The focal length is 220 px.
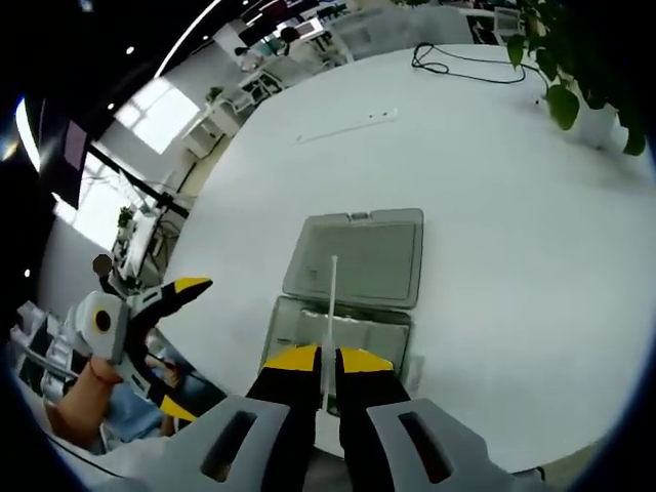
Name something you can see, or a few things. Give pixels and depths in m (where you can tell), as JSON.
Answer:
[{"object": "divider", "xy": [332, 281]}, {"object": "box", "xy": [359, 257], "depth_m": 0.257}]

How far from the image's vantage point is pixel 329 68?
1525 mm

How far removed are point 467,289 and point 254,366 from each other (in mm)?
310

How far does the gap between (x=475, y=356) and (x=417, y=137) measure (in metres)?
0.344

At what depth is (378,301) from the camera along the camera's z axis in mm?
212

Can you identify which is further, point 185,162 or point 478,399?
point 185,162

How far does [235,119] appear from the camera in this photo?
2.902 meters

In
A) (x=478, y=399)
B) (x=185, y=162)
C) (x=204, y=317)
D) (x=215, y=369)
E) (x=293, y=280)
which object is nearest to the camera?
(x=478, y=399)

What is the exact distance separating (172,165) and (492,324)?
17.346ft

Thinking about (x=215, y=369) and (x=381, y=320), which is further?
(x=215, y=369)

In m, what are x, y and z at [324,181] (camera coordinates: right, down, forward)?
(-0.008, -0.125, 0.380)

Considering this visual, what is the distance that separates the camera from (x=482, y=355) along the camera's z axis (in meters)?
0.161

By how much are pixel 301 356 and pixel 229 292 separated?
0.342m

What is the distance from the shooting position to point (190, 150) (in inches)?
149.47

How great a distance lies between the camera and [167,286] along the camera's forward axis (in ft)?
0.675

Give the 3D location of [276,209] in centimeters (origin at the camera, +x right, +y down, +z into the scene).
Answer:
(-10.4, -8.2, 41.5)

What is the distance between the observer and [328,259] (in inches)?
10.78

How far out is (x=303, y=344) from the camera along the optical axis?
0.263m
